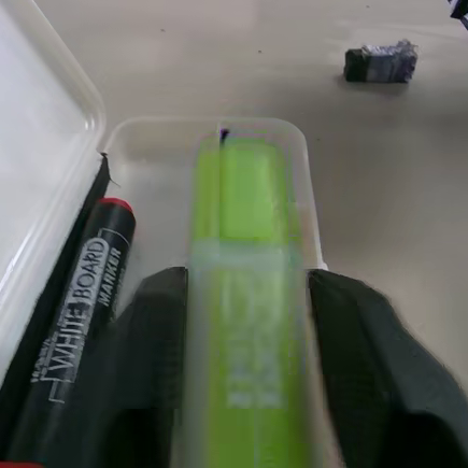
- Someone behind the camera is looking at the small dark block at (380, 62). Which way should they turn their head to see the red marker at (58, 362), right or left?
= left
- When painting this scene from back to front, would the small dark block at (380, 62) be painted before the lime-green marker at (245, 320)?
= yes
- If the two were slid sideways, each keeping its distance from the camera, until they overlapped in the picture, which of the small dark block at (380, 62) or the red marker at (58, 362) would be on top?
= the red marker
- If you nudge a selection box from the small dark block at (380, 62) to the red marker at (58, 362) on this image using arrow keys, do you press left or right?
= left
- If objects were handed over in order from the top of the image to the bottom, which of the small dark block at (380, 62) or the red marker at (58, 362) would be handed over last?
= the red marker
